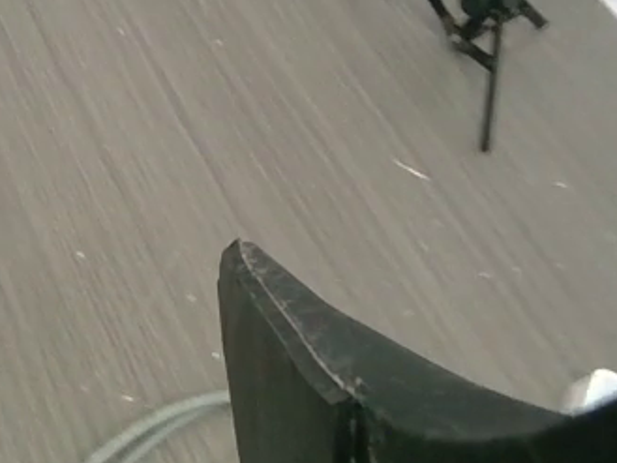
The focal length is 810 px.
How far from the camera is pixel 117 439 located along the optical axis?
0.386m

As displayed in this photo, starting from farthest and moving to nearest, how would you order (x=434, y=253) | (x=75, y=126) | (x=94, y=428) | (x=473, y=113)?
(x=473, y=113) > (x=434, y=253) > (x=75, y=126) > (x=94, y=428)

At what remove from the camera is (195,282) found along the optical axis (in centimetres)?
45.6

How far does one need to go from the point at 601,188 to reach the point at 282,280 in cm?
58.1

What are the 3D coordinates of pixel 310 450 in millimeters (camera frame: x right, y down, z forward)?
(0, 22, 86)

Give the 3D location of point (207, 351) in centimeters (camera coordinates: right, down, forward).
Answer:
(-5.5, 6.4, 43.8)

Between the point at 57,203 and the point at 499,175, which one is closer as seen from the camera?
the point at 57,203

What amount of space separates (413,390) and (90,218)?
383 mm

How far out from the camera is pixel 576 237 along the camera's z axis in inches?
24.34

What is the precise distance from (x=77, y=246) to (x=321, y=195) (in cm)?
16.8

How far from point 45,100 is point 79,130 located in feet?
0.095

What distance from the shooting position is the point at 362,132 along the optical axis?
58.0 centimetres

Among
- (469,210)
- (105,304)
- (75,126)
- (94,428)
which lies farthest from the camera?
(469,210)

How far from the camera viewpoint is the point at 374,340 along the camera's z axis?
102 mm

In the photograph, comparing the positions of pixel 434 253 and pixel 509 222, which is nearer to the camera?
pixel 434 253

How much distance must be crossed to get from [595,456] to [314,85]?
1.805 ft

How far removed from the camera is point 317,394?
8.3cm

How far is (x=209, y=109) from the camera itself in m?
0.528

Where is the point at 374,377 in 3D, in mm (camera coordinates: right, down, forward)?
(6, 15, 87)

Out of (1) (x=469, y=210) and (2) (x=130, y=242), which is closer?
(2) (x=130, y=242)

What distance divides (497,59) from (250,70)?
0.692 feet

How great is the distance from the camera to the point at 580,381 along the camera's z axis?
543 mm

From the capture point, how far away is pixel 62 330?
1.324ft
